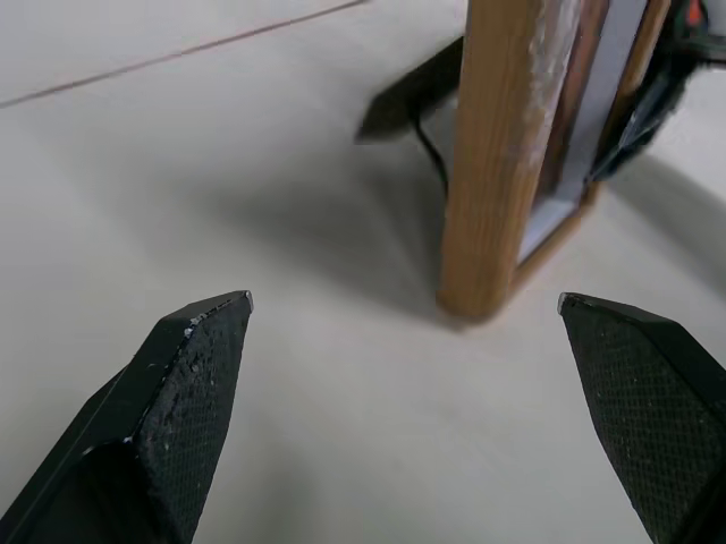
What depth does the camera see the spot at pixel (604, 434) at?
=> The distance between the lens and the spot at pixel (604, 434) is 8.4 cm.
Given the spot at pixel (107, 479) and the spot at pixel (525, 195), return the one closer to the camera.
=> In the depth comparison of the spot at pixel (107, 479) and the spot at pixel (525, 195), the closer one is the spot at pixel (107, 479).
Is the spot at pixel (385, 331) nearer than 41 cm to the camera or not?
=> Yes.
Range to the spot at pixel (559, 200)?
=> The distance between the lens and the spot at pixel (559, 200) is 21.9 cm.
